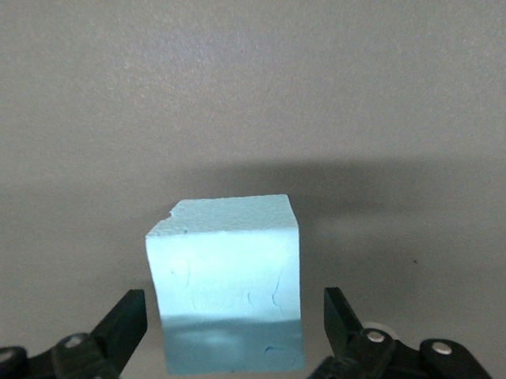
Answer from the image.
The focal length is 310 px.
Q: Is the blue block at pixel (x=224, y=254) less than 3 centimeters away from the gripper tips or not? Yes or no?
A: No
